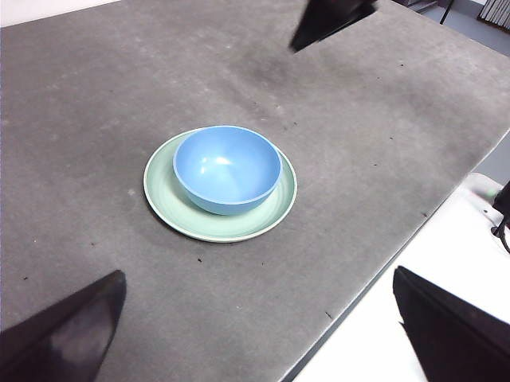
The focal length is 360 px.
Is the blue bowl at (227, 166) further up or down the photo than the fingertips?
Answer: The blue bowl at (227, 166) is further up in the photo.
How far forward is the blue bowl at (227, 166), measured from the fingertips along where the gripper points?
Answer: The axial distance from the jaws to the blue bowl at (227, 166) is 386mm.
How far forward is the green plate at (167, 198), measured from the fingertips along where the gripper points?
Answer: The axial distance from the jaws to the green plate at (167, 198) is 328mm.
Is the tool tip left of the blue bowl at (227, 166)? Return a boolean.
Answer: False
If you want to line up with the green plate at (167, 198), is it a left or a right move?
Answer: To bring the tool in line with the green plate at (167, 198), nudge it left.
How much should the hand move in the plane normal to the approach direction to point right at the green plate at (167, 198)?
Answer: The in-plane displacement from the gripper axis to the green plate at (167, 198) amounts to 121mm to the left and 101mm down.
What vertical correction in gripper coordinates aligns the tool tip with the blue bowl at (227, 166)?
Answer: The up/down offset of the blue bowl at (227, 166) from the tool axis, in gripper coordinates, is 75mm down.
